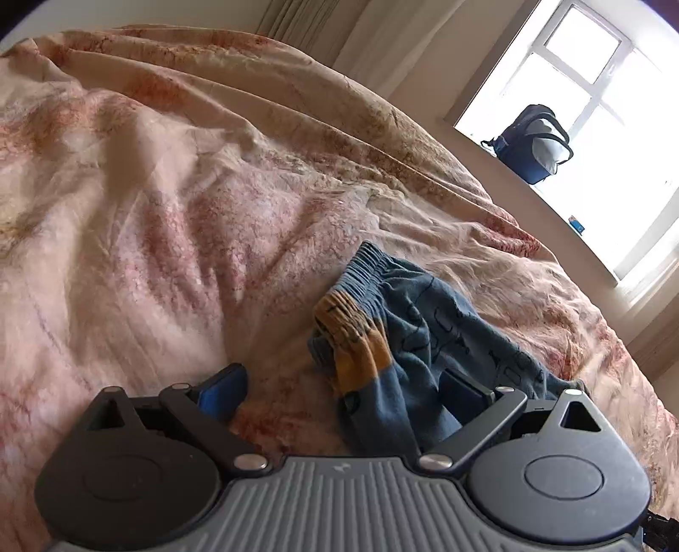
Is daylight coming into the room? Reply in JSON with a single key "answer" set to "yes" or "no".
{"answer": "yes"}
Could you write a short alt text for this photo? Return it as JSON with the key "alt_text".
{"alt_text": "A crumpled blue garment with a mustard patch lies on a pinkish patterned bed cover in front of a robot gripper, with a bright window behind."}
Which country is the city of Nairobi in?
Kenya
Estimate the camera's range to point x=585, y=234. Give it in inches.
62.2 inches
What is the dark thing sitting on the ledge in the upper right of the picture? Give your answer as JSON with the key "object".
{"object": "a dark blue bag with a handle"}
Find the depth of the pink bedspread at x=170, y=212. Give it in inches.
6.9 inches
Please tell me the depth of point x=417, y=377 as seen from the camera. Give it in inches.
5.6 inches
How far is the point at x=363, y=271 from me, looking through this camera? Give it in inches.
6.9 inches
